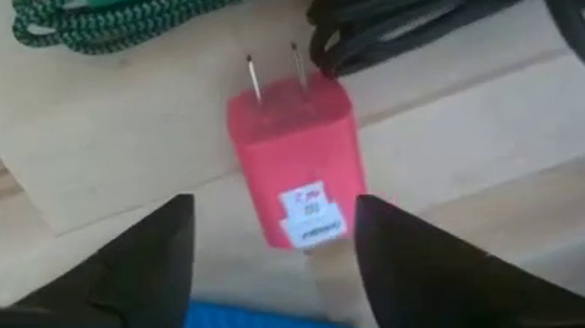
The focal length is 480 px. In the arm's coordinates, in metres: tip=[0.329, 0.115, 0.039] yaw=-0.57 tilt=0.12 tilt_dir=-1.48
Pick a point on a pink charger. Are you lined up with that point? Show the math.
Pink charger: pixel (293, 125)
Spot straight below the gripper: (264, 167)
Gap right in the picture ≈ 0.008 m
Gap up in the picture ≈ 0.010 m
Picture right, in the arm's axes = (cos(yaw), sin(yaw)) = (cos(-0.57), sin(-0.57)) = (0.842, -0.540)
Picture up, in the arm's axes = (-sin(yaw), cos(yaw)) = (0.540, 0.842)
Move = gap right * picture right + gap up * picture up = 0.008 * (0.842, -0.540) + 0.010 * (0.540, 0.842) = (0.012, 0.004) m
New position = tip + move = (0.329, 0.115) + (0.012, 0.004) = (0.341, 0.119) m
Length of the move = sqrt(0.012^2 + 0.004^2) = 0.013 m
Lined up (within 0.02 m)? 0.013 < 0.02, so yes
